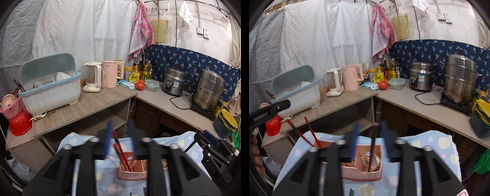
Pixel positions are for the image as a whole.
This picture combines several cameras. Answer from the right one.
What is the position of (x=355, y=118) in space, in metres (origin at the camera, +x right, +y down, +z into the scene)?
(-0.164, 0.194, 1.024)

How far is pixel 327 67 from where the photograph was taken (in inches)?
31.13

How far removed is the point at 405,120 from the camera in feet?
2.510

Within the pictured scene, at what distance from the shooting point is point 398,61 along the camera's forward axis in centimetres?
115.8

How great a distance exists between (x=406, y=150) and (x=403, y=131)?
0.856 meters

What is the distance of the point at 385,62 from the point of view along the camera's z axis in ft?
3.388

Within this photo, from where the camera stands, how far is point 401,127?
826 mm

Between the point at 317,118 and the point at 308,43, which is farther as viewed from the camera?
the point at 308,43

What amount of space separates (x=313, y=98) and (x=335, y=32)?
714 millimetres

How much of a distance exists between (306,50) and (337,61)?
0.347 meters

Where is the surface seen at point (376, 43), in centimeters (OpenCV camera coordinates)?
(8.2, -72.6, 102.2)

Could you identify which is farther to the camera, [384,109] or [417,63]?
[384,109]

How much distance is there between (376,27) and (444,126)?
126.0cm

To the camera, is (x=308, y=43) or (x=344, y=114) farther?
(x=344, y=114)

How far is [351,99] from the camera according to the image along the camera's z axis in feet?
2.223

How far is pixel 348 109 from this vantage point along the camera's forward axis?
1075 mm

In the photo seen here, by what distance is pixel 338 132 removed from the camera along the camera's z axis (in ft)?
2.755
